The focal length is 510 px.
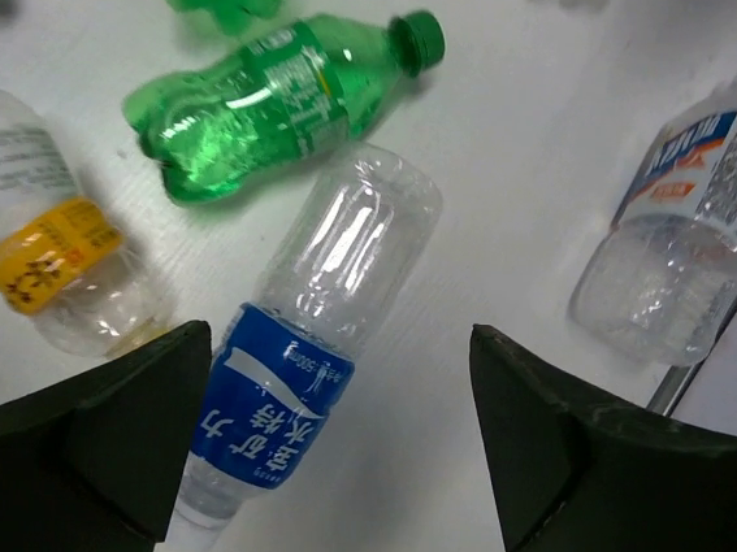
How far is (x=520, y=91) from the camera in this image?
0.321 metres

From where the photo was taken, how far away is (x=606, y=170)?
335mm

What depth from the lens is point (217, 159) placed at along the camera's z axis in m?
0.233

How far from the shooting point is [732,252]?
282mm

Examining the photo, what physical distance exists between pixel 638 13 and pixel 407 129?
7.31 inches

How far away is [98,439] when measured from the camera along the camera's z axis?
0.087 metres

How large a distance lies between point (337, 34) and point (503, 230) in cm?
15.2

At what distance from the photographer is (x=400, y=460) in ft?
0.981

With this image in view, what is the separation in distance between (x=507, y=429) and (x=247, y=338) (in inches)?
5.57

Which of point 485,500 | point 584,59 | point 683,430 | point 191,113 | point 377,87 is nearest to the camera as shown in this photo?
point 683,430

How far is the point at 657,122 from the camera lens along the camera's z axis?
0.345 m

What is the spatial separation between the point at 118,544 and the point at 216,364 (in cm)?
13.8

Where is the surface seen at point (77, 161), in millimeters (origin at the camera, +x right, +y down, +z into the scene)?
(-151, -59, 259)

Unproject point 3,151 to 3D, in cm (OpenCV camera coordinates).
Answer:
(-14.6, -5.0, 19.9)

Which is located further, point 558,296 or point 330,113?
point 558,296

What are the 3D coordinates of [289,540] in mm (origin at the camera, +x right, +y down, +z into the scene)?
(-44, 148, 283)

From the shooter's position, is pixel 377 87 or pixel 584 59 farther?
pixel 584 59

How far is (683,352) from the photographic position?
0.324 meters

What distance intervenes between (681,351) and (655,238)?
0.081 meters

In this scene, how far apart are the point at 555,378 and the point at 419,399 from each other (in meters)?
0.209

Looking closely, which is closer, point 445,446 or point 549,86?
point 445,446

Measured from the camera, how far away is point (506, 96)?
318 millimetres

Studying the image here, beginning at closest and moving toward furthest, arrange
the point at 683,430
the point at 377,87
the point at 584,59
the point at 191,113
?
the point at 683,430
the point at 191,113
the point at 377,87
the point at 584,59
